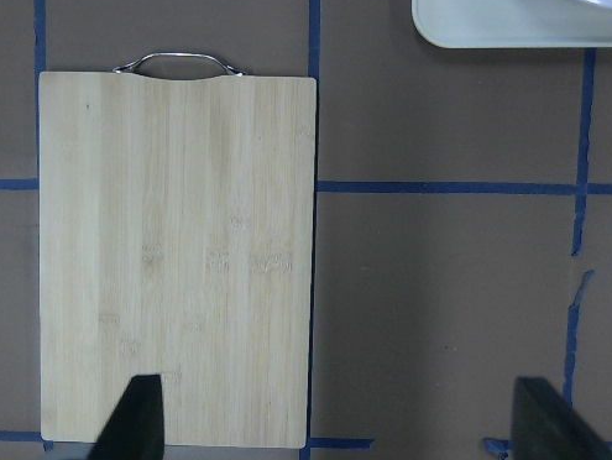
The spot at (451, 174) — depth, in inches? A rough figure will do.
20 in

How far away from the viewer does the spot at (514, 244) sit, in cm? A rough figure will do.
52 cm

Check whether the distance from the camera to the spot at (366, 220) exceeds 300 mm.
yes

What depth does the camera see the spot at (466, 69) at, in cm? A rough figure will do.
51 cm

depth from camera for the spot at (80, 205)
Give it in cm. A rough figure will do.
50 cm

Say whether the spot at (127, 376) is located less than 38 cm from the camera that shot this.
no

